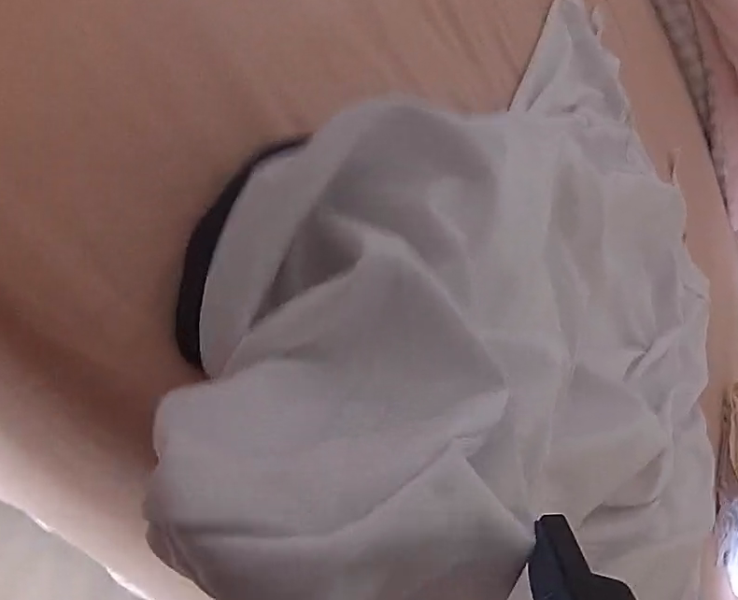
(1) Please identify which of the peach bed sheet at column 152, row 20 and point column 417, row 565 is nearest the camera.
Solution: point column 417, row 565
(2) How far does the camera sit from the white garment at column 416, row 335? [cm] Just the number.
Solution: 12
(3) Which one is more in the foreground, point column 395, row 361 or point column 567, row 570?
Solution: point column 567, row 570
(4) I want to know how far point column 277, row 596 is from the camera. [cm] Just the number.
Solution: 8
(5) Range to point column 721, row 222? [cm] Just the number.
Solution: 67
(6) At what distance from the camera does point column 74, row 470 appear? [cm] Just the number.
Solution: 10
(7) Can you tell how far point column 92, row 73 is from the camera? [cm] Just the number.
Solution: 11
